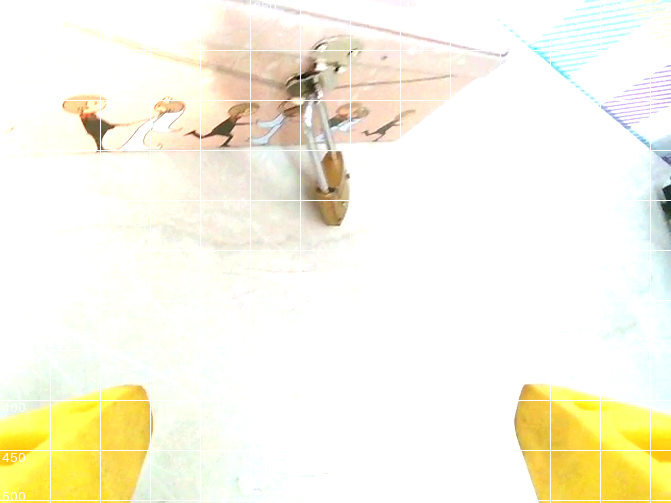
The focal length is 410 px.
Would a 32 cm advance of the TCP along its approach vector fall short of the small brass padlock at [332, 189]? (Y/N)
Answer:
N
